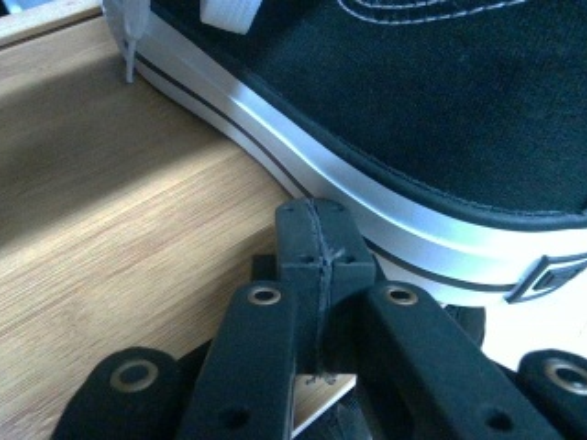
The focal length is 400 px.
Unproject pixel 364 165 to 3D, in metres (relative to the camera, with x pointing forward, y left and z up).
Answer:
(0.095, -0.016, 0.013)

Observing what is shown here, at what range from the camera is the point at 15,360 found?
0.10 metres

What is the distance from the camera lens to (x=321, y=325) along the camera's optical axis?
0.08 metres

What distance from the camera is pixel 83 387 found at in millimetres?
53

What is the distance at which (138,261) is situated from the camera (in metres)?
0.12

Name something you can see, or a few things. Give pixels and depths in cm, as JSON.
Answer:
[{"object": "white sole", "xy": [397, 220], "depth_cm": 8.9}]

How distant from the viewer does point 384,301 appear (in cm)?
7.1

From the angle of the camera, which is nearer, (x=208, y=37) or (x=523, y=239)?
(x=523, y=239)

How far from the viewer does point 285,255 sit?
0.261 feet

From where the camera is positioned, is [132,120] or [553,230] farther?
[132,120]

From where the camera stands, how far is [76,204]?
128mm

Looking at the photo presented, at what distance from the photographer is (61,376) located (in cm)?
9.6

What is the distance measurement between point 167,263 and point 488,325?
263mm

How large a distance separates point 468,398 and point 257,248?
0.250 feet

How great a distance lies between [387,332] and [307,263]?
0.80 inches

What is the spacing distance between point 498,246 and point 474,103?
0.03 meters

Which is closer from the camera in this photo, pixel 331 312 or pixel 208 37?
pixel 331 312

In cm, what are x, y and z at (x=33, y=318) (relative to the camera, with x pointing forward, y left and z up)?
(10.5, 7.1, -2.7)
